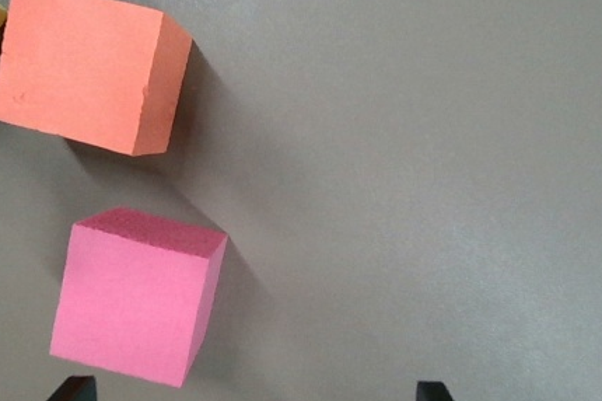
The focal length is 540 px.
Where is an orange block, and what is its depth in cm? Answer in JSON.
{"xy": [93, 65], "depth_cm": 21.7}
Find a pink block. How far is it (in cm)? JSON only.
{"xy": [142, 271], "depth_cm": 22.7}
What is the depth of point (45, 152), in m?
0.282
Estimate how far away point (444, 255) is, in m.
0.284
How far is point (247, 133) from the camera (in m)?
0.279
